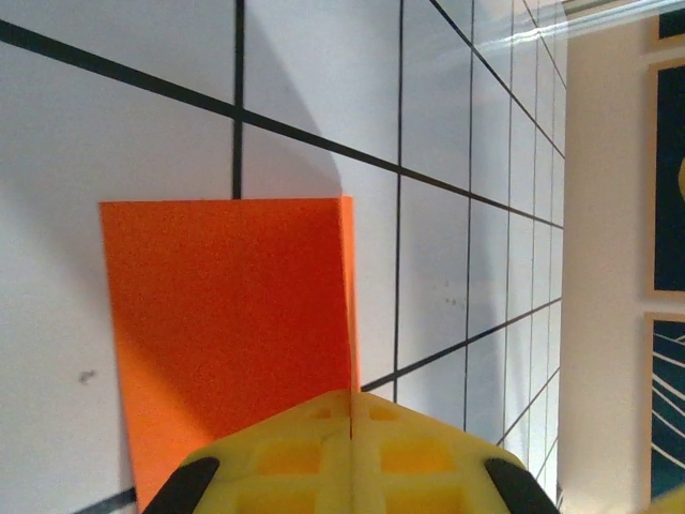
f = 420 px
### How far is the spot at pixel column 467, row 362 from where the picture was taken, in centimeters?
From where the picture was taken, the spot at pixel column 467, row 362 is about 29.0 cm away.

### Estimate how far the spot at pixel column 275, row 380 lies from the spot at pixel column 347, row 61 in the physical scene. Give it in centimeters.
Measured point to point, the spot at pixel column 347, row 61 and the spot at pixel column 275, row 380 are 12.5 cm apart.

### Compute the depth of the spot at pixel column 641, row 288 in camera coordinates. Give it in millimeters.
The estimated depth of the spot at pixel column 641, row 288 from the camera is 593 mm.

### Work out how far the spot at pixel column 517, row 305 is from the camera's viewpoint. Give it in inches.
The distance between the lens and the spot at pixel column 517, row 305 is 15.6 in.

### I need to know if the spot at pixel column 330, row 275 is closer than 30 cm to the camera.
Yes

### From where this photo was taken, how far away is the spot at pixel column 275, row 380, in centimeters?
The distance from the camera to the spot at pixel column 275, row 380 is 13.5 cm.

